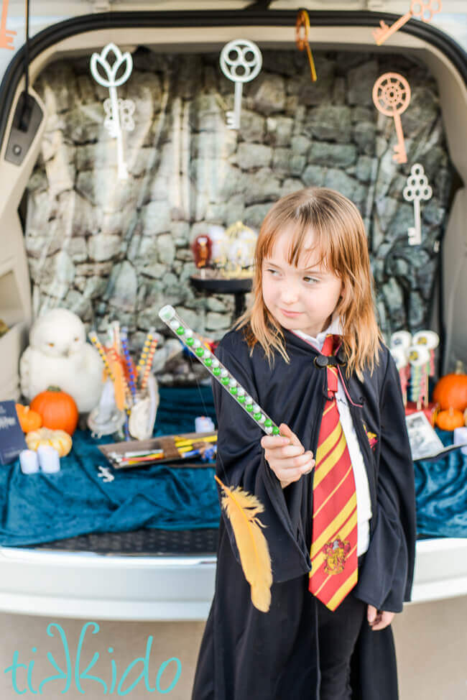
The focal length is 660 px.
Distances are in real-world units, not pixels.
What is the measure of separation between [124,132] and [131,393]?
126 centimetres

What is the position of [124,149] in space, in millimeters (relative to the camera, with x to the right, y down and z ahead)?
(-518, -952, 3133)

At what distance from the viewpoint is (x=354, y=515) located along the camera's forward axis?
1.25m

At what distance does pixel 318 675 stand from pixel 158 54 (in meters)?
2.71

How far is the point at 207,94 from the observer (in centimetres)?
315

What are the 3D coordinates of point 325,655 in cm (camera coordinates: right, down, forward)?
(18, 60, 130)

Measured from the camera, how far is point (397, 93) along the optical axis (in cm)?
275

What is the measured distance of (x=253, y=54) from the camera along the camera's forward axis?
286 centimetres

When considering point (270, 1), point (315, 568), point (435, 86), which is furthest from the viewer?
point (435, 86)

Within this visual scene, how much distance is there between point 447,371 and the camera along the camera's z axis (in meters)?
3.15

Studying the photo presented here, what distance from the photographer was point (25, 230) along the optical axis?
9.87ft

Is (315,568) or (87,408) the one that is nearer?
(315,568)

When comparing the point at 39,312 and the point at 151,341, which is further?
the point at 39,312

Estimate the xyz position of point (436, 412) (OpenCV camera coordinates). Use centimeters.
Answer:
(90, 27, 291)

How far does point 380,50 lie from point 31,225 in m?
1.76

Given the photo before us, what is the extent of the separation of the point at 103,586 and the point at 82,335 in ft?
4.22

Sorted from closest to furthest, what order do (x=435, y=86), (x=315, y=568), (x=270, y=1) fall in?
(x=315, y=568), (x=270, y=1), (x=435, y=86)

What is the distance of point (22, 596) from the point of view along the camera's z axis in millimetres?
1893

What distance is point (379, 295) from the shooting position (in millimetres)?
3439

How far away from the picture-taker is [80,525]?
2094 mm

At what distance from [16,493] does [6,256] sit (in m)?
1.07

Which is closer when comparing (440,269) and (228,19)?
(228,19)

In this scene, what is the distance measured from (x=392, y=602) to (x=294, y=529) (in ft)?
1.07
